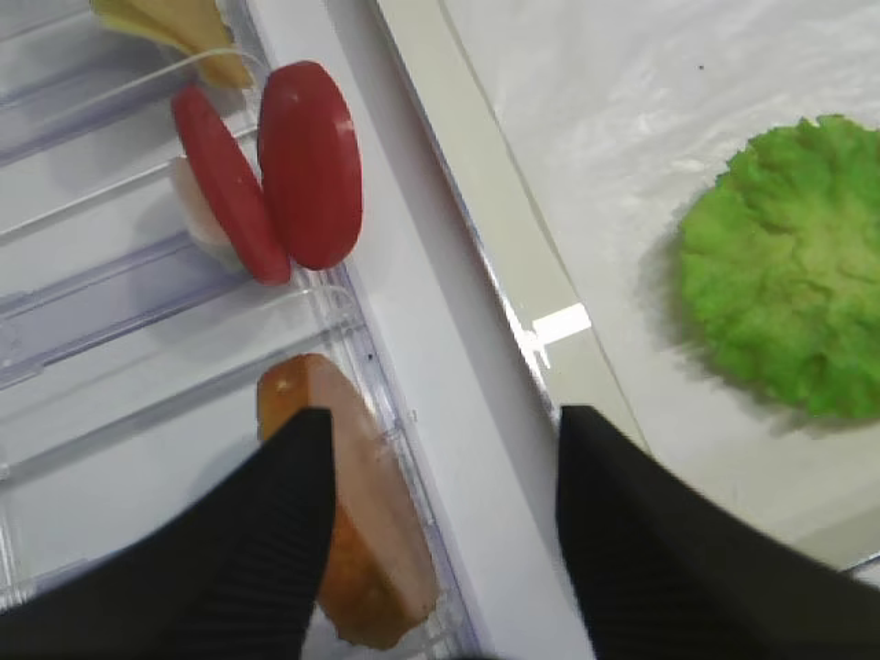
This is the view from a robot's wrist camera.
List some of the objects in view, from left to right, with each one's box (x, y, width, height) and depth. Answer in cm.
clear plastic organizer: [0, 1, 474, 658]; 30.4 cm
clear plastic organizer: [0, 0, 268, 235]; 34.2 cm
red toy tomato slice: [172, 87, 120, 198]; 24.2 cm
red toy tomato slice: [258, 62, 105, 208]; 25.0 cm
white tray: [380, 0, 500, 568]; 30.9 cm
green toy lettuce: [681, 116, 199, 303]; 26.6 cm

